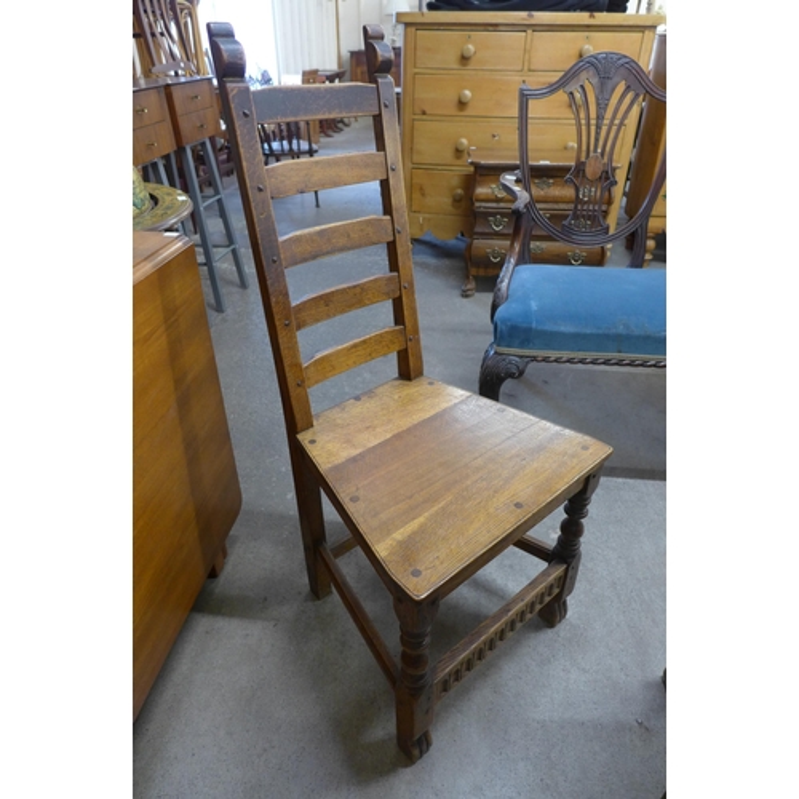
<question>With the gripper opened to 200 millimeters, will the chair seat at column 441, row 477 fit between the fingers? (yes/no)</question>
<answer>No</answer>
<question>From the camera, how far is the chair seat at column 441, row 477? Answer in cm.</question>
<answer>Approximately 101.3 centimeters</answer>
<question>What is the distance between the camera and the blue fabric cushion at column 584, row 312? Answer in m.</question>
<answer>Approximately 1.516 meters</answer>
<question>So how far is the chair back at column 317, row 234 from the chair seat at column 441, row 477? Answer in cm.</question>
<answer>Approximately 44.9 centimeters</answer>
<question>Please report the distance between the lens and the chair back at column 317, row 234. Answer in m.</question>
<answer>Approximately 1.073 meters</answer>
